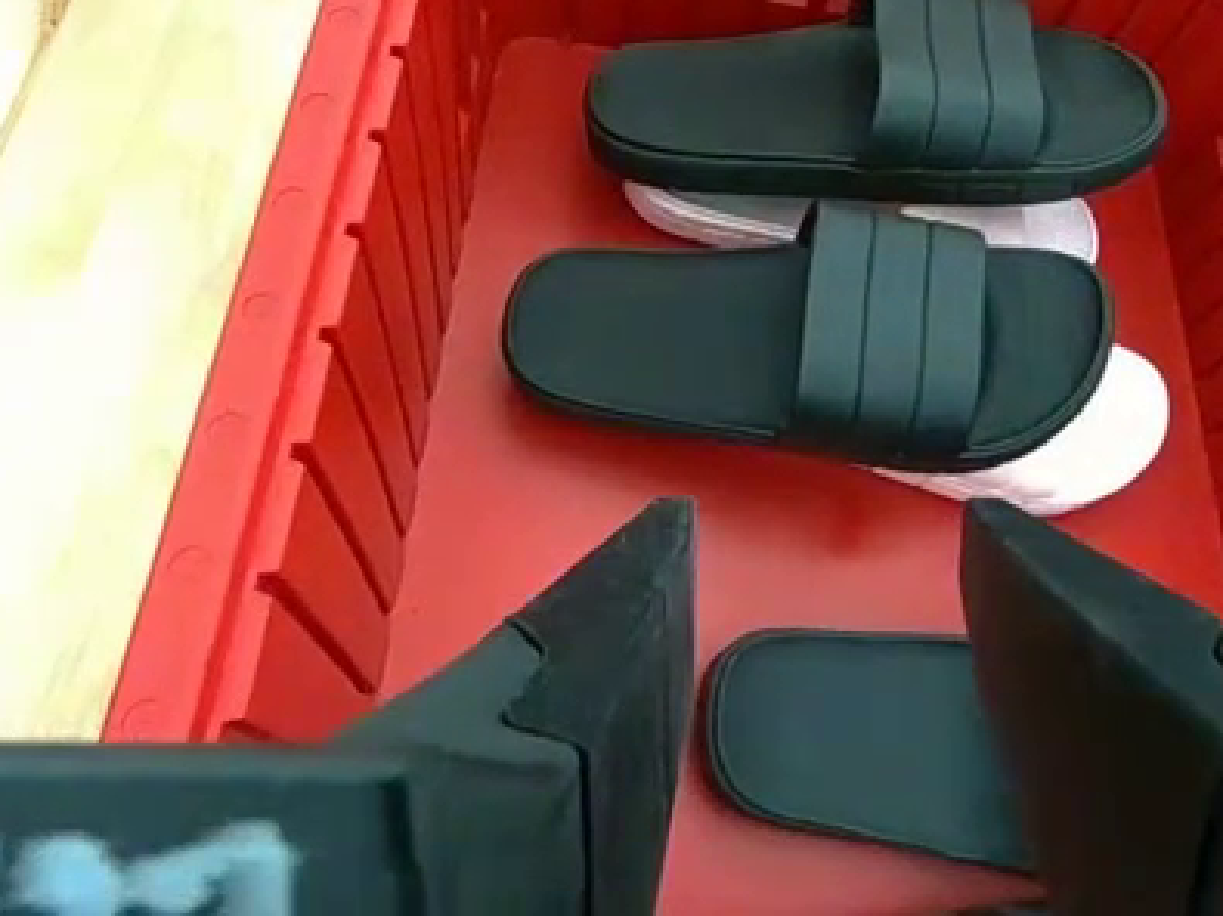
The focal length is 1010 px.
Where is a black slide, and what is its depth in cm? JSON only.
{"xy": [856, 738], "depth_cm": 39.4}
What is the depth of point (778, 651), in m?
0.404
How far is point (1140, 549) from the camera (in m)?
0.486
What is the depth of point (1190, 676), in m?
0.066
